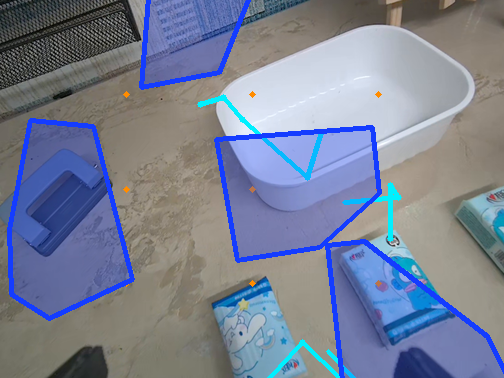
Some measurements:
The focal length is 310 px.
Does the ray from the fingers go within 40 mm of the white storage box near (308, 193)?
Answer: no
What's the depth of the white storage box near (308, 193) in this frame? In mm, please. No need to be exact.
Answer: 284 mm
